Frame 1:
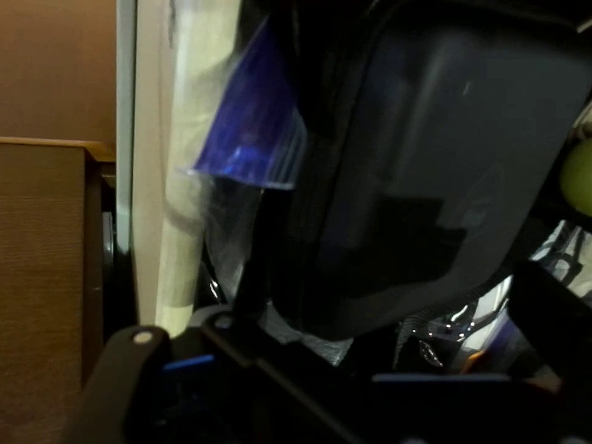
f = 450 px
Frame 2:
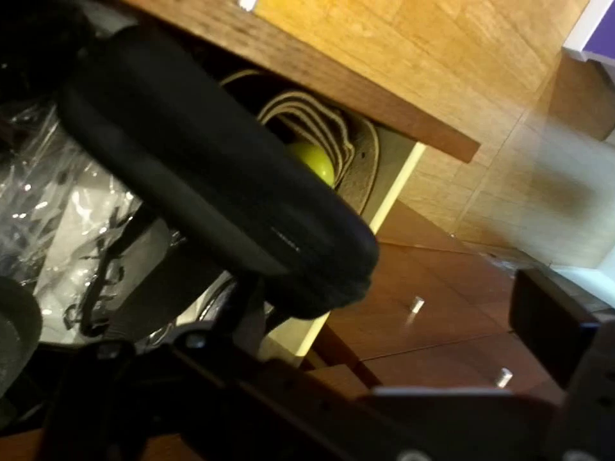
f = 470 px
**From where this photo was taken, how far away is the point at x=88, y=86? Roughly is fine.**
13 cm

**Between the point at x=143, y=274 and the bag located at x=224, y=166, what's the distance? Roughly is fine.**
18 cm

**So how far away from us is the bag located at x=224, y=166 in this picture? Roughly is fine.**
14 cm

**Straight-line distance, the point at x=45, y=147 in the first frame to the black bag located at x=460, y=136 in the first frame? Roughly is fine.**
30 cm

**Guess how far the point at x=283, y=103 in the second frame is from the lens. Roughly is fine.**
25 cm

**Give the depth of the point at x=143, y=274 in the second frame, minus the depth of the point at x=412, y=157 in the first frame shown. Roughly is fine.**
16 cm

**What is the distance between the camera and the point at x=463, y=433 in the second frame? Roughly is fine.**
9 cm

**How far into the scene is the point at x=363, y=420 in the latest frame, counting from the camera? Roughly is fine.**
8 cm

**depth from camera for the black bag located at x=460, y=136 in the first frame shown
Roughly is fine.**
13 cm

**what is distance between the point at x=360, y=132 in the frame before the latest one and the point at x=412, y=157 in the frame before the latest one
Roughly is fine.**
2 cm

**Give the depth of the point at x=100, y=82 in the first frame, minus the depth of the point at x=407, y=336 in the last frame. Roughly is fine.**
-9 cm

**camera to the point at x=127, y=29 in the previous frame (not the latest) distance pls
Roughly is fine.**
18 cm

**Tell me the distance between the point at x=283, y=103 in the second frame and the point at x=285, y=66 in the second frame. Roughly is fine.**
7 cm

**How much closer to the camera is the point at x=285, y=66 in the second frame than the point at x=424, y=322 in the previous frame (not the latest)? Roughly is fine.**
7 cm

